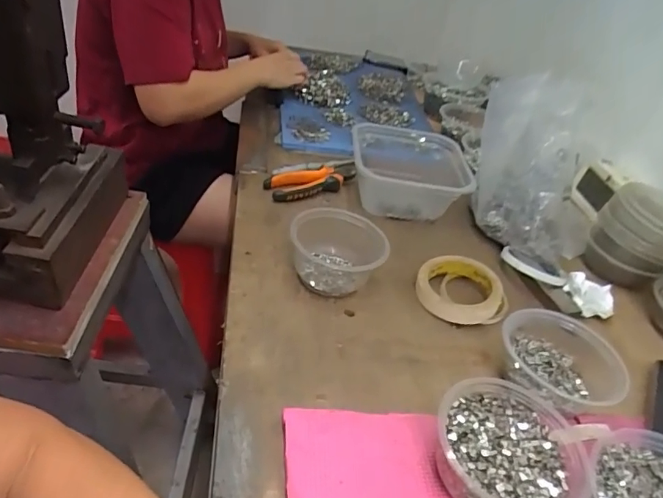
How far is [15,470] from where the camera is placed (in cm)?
28.5

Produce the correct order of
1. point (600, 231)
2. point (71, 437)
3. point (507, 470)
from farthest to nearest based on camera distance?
point (600, 231) > point (507, 470) > point (71, 437)

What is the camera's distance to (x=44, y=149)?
511mm

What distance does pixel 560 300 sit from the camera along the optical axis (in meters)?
0.631

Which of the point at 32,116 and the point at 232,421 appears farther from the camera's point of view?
the point at 32,116

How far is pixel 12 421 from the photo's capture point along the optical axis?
0.308 meters

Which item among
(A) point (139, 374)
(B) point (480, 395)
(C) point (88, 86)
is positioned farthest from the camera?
(A) point (139, 374)

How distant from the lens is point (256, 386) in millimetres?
451

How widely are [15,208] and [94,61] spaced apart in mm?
461

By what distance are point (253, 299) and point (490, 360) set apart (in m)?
0.270

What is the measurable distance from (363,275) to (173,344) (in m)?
0.513

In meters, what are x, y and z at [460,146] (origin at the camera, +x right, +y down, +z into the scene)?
(0.221, -0.177, 0.847)

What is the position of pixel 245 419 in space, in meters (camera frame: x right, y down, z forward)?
(-0.077, 0.153, 0.426)

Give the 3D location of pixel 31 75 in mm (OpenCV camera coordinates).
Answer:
(-291, -168, 449)

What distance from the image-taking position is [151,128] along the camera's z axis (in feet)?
3.064

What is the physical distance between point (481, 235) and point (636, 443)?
35.6 centimetres

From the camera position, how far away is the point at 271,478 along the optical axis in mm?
393

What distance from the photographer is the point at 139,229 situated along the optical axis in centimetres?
72.4

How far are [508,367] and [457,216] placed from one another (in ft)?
1.003

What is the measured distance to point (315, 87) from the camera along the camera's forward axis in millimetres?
954

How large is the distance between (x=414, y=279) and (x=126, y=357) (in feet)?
2.760

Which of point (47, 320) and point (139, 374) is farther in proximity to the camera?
point (139, 374)

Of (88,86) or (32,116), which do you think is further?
(88,86)
